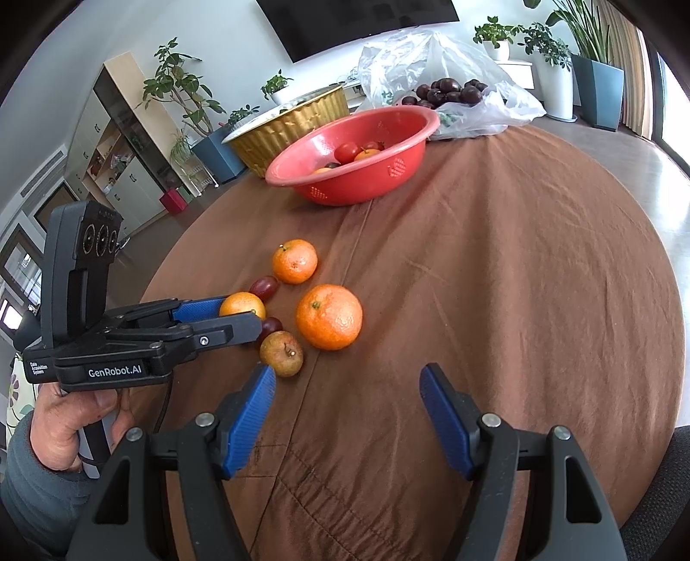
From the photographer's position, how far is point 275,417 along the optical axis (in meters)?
0.149

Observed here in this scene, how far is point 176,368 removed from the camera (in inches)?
8.42

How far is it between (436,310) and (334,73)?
2310mm

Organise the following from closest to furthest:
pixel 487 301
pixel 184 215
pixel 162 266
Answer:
pixel 487 301 < pixel 162 266 < pixel 184 215

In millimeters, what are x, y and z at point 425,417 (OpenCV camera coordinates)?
(40, 59, 120)

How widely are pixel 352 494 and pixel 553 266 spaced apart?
18.4cm

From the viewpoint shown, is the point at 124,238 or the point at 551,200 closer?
the point at 551,200

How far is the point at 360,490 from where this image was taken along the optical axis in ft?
0.353

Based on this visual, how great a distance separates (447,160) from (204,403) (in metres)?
0.337

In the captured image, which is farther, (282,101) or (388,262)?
(282,101)

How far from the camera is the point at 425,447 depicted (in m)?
0.111

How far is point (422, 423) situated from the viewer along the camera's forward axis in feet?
0.389

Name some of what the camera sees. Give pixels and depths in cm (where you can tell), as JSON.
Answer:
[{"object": "brownish fruit", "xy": [281, 353], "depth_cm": 15.1}, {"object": "clear plastic bag", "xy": [466, 108]}]

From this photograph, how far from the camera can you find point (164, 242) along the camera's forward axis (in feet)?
7.084

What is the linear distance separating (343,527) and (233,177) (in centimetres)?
277.5

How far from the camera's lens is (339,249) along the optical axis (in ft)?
0.725

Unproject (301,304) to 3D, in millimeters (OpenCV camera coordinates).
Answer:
(-27, 3, 156)

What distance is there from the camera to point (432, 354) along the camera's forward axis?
0.457ft
